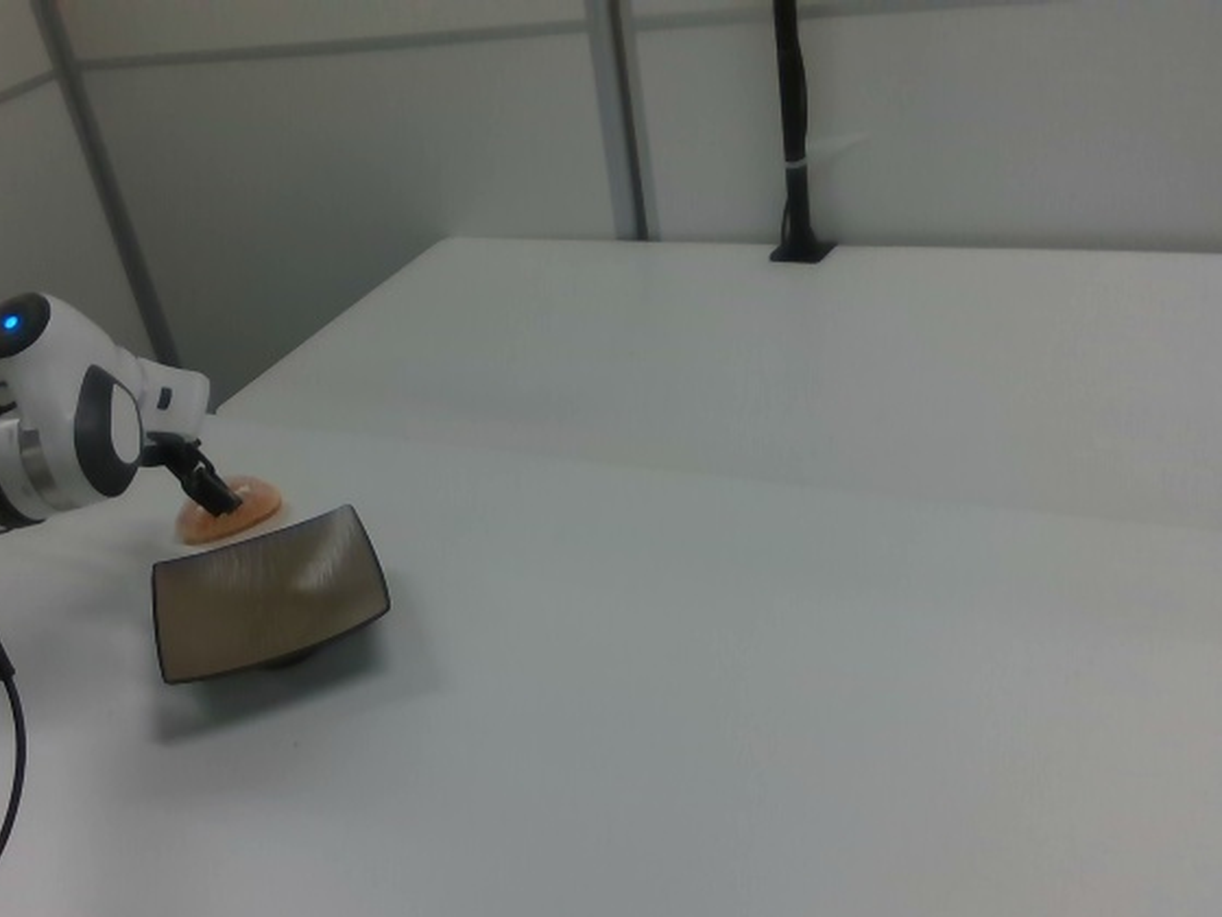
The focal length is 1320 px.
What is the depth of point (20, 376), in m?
1.097
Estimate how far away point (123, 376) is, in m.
1.192
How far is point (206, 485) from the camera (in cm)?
131.1
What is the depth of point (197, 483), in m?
1.303
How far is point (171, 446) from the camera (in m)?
1.288
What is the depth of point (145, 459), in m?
1.286
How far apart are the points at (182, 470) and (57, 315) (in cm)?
24.3
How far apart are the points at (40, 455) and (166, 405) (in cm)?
15.1
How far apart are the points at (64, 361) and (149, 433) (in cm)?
13.0
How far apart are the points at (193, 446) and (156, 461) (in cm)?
5.1
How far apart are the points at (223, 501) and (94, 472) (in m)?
0.244
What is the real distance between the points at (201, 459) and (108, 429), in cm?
23.2
